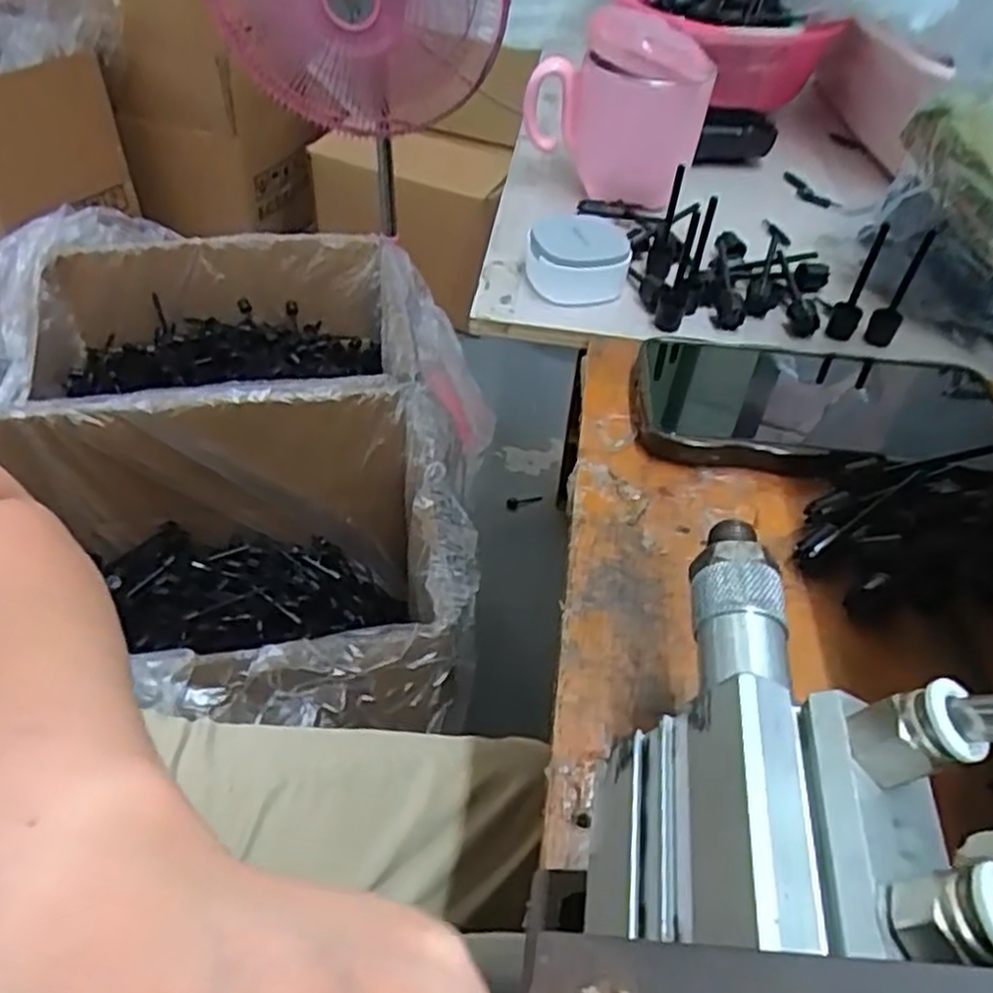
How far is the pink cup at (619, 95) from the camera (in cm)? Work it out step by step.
Endpoints: (689, 36), (587, 196)
Actual size ≈ 11.8 cm
Apparent size = √((689 − 587)² + (196 − 36)²) = 190 px
Focal length ≈ 770 px
Distance from the camera = focal length × actual size ÷ apparent size = 770 × 11.8 ÷ 190 = 47.8 cm
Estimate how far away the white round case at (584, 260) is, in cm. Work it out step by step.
Endpoints: (524, 260), (631, 260)
Actual size ≈ 6.0 cm
Apparent size = 631 − 524 = 107 px
Distance from the camera = focal length × actual size ÷ apparent size = 770 × 6.0 ÷ 107 = 43.2 cm
